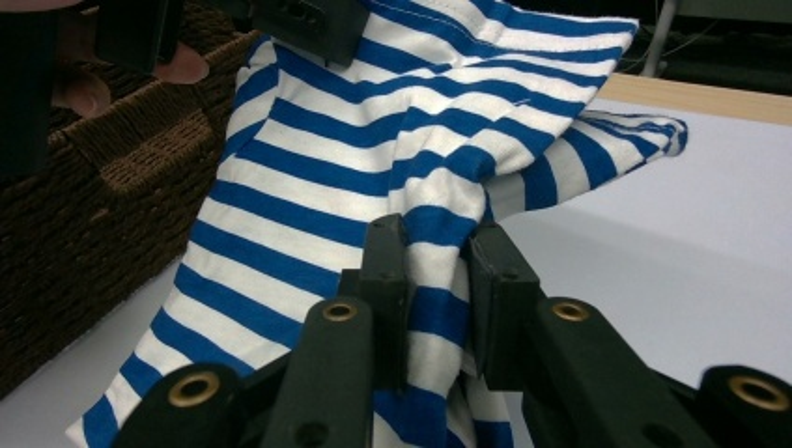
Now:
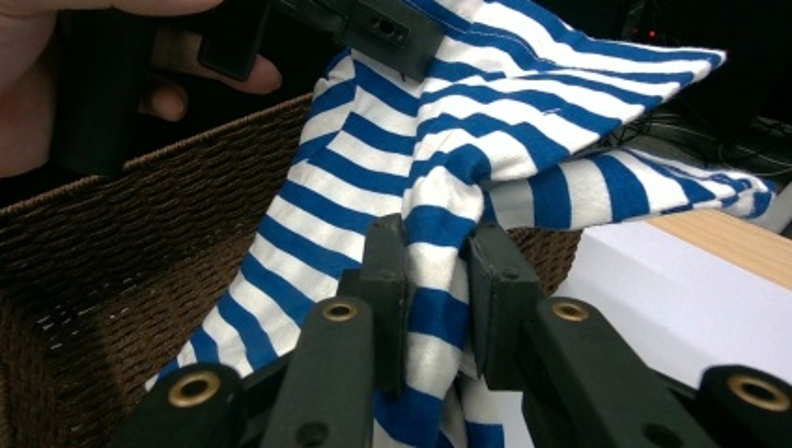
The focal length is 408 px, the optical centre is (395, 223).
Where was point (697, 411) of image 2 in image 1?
on the gripper
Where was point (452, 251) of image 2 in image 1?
moved
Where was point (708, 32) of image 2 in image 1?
out of view
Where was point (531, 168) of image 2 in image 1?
moved
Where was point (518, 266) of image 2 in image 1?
on the gripper
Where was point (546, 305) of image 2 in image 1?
on the gripper
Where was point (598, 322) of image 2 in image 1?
on the gripper
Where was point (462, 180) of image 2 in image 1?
moved
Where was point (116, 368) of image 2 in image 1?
out of view
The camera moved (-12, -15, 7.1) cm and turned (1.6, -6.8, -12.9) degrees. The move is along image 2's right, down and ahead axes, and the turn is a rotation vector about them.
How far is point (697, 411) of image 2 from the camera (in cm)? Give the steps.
Same point in image 1: it moves with the camera, so can't triangulate
Depth by eye ≈ 5.9 cm
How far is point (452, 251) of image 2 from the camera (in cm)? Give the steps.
Same point in image 1: it moved, so can't triangulate
Depth by eye ≈ 9.3 cm
